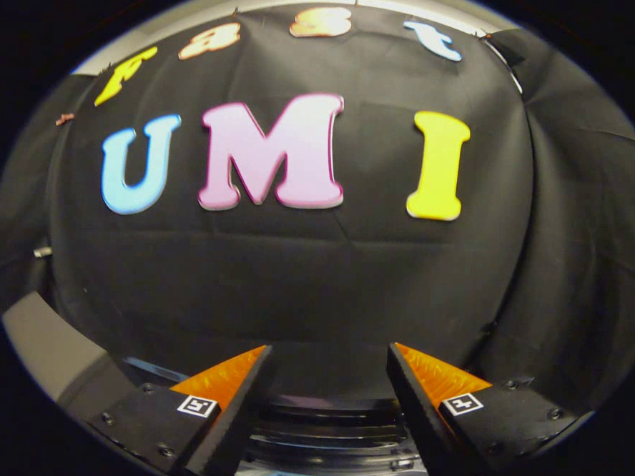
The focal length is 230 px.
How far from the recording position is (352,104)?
0.512 m

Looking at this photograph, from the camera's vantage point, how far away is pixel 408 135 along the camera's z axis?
52.4 centimetres

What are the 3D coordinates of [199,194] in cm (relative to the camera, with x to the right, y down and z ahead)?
(-31.1, -13.7, 55.7)

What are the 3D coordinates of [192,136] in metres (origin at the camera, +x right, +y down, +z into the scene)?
(-0.350, -0.328, 0.529)

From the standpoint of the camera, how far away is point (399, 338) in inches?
24.28

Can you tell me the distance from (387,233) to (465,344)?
1.844ft

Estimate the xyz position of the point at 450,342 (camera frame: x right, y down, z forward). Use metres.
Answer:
(0.448, 0.402, 0.624)

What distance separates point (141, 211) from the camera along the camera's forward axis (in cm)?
56.3

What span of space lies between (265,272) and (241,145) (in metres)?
0.382

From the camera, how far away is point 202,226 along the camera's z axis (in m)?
0.570

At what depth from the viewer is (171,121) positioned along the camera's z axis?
1.697 ft

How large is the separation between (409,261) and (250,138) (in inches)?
21.76

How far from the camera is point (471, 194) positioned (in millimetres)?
548

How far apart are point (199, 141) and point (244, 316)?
1.880ft

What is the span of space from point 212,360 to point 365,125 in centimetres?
94.1

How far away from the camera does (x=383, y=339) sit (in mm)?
617

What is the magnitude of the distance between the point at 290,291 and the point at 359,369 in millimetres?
389

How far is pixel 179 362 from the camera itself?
2.112 feet
